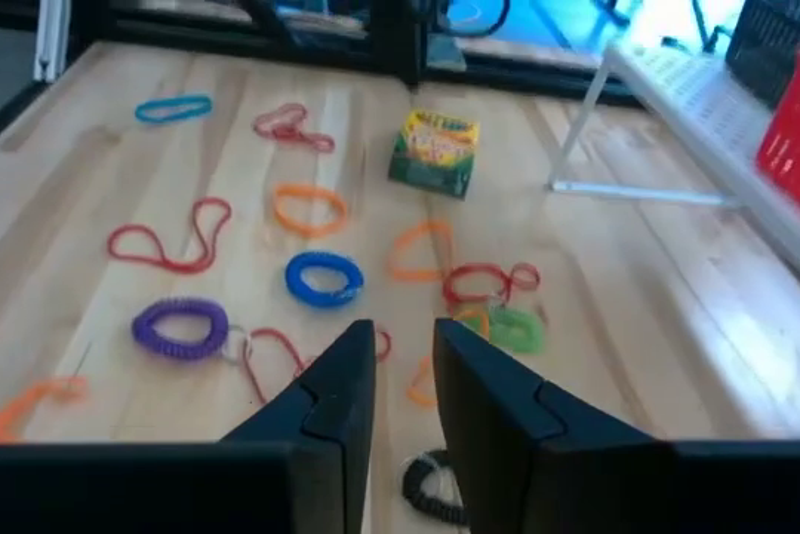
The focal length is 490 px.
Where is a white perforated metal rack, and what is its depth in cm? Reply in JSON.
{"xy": [685, 86], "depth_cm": 33.3}
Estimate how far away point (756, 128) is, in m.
0.298
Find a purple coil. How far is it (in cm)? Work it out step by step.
Position in the image: (184, 350)
Endpoints: (132, 329), (227, 329)
Span in the image = 227 − 132 = 95 px
Real span ≈ 5.5 cm
Distance from the camera = focal length × real span / span in the image = 490 × 5.5 / 95 = 28.4 cm
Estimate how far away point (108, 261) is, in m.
0.328
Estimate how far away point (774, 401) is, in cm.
32.3
